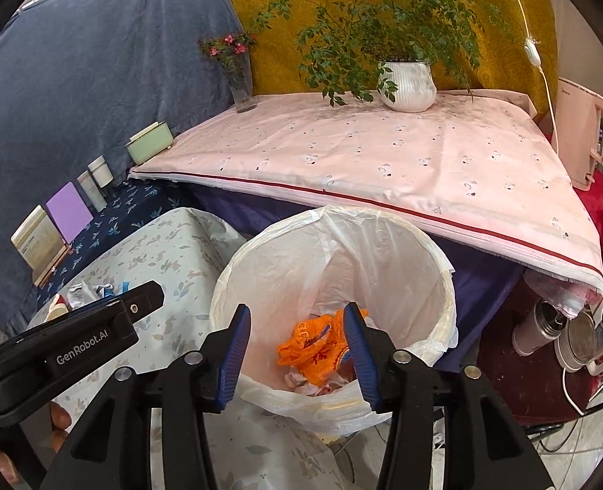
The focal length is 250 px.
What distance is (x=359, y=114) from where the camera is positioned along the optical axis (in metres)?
0.561

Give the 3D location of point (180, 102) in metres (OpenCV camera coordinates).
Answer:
(-0.569, -0.679, 0.930)

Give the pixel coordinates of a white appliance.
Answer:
(582,140)

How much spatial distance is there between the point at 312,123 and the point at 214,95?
79.8cm

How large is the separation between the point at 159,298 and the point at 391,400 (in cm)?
14.8

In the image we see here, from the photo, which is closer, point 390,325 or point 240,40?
point 390,325

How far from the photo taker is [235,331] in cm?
9.5

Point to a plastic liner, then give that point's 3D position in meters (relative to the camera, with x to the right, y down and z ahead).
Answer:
(375, 253), at (0.102, 0.011, 0.334)

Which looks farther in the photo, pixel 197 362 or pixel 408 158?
pixel 408 158

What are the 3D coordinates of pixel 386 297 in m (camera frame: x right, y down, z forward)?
(0.130, 0.080, 0.357)

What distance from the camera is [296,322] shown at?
417 mm

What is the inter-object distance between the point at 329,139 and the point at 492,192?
0.325m

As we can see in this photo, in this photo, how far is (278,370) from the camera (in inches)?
13.08

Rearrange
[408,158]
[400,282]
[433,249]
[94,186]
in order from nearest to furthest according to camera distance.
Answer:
[433,249]
[400,282]
[408,158]
[94,186]

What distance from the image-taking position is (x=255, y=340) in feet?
0.970

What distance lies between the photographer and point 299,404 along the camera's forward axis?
0.153 meters

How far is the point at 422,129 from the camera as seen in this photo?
42.8 cm

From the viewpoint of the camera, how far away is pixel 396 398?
0.205ft

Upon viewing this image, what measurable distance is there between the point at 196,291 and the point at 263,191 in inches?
7.99
